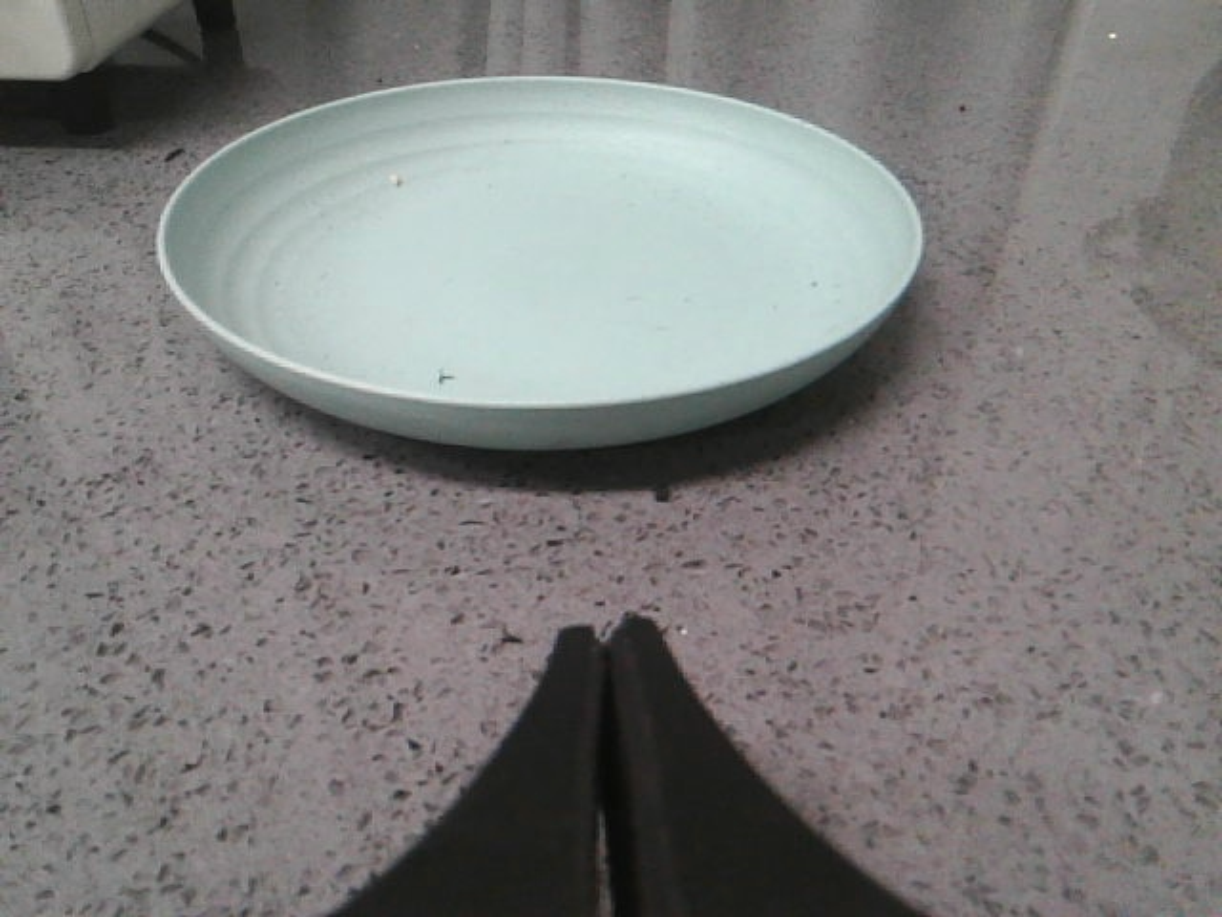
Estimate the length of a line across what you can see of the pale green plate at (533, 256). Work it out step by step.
Physical size ≈ 18.1 cm
Opposite edges: (159, 263), (919, 263)
Size in the image = 919 - 159 = 760 px
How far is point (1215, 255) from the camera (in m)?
0.304
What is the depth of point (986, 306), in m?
0.273
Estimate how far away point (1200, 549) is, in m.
0.195
